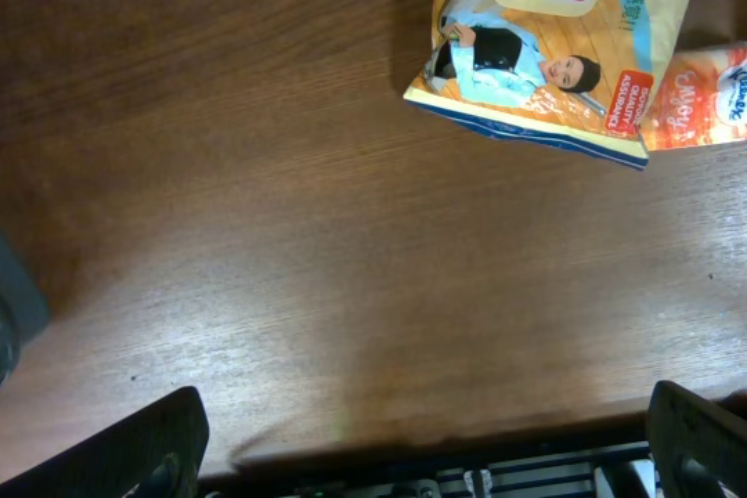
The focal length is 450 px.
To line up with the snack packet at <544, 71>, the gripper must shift right.
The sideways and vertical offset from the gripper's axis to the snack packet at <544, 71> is 5.6 centimeters right and 5.5 centimeters up.
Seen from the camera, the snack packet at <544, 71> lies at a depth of 21.7 centimeters.
